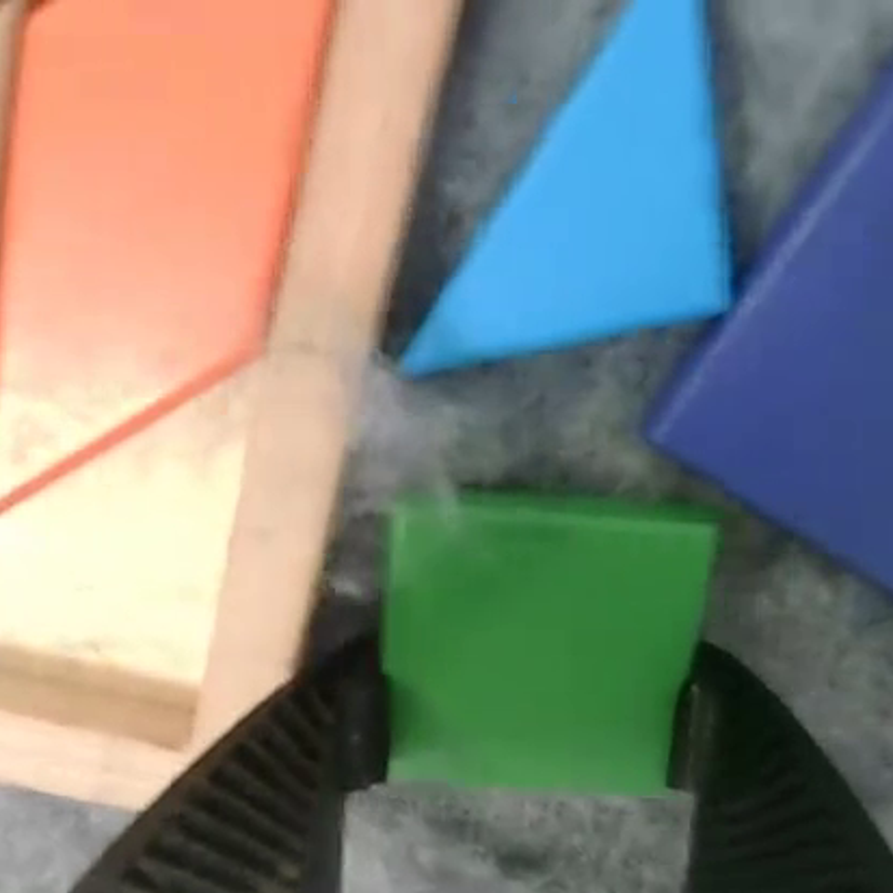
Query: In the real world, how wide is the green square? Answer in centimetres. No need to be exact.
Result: About 4 centimetres.
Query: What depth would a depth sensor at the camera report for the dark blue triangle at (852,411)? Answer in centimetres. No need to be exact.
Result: About 10 centimetres.
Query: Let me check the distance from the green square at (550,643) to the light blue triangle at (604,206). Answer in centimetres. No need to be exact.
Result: About 5 centimetres.
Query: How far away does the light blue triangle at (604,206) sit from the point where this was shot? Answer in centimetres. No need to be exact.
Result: About 9 centimetres.
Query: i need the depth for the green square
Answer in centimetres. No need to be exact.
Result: About 11 centimetres.
